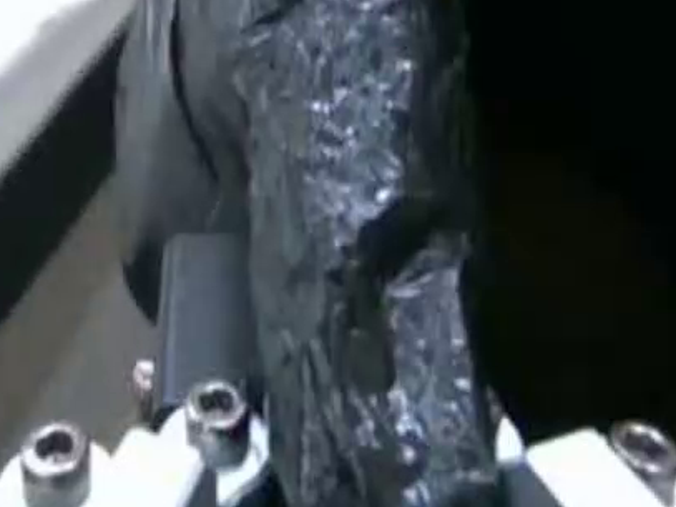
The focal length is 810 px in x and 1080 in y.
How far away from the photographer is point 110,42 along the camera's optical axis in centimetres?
38.8

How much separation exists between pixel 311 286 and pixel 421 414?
16mm

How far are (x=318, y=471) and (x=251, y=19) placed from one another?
43mm

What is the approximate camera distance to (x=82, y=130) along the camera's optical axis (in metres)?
0.396

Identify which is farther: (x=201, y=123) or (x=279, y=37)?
(x=201, y=123)

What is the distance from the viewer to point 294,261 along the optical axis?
9.5 cm

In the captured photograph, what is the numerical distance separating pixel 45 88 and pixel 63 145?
44mm

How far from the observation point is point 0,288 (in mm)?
369

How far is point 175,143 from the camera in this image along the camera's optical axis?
134 mm

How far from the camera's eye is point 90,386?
1.615 ft

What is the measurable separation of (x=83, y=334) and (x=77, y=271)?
0.139 feet

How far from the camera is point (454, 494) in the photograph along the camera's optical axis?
0.091 meters

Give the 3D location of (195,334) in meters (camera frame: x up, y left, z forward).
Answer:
(-0.008, 0.020, 0.112)

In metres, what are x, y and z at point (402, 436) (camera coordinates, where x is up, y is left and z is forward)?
(-0.015, -0.007, 0.091)

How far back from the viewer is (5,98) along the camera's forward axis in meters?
0.314

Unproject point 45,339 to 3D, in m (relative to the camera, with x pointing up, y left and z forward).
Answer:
(-0.035, 0.158, 0.423)

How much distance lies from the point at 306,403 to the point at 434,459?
15 mm

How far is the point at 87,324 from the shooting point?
0.464 meters
